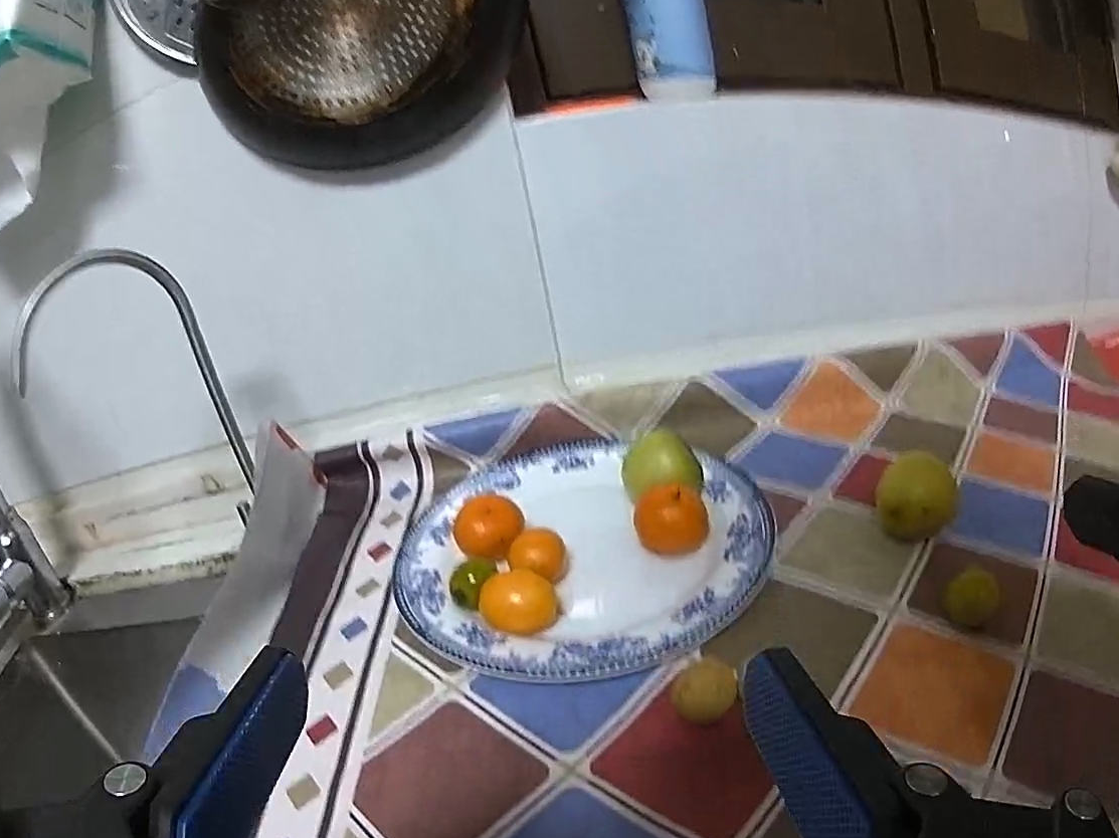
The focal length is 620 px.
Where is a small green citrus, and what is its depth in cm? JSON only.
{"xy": [470, 584], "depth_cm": 31.4}
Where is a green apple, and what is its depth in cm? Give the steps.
Position in the image: (661, 460)
Edges: (620, 469), (696, 456)
Apparent span = √((696 - 620)² + (469 - 456)²) = 77 px
Actual span ≈ 4.5 cm
Distance = focal length × actual span / apparent span = 620 × 4.5 / 77 = 36.2 cm
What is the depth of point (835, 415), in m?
0.432
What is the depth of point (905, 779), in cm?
6.6
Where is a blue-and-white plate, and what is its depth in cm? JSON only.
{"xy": [724, 599], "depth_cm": 28.5}
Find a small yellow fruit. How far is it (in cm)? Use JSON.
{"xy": [704, 689], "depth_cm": 22.9}
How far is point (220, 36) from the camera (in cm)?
28.6
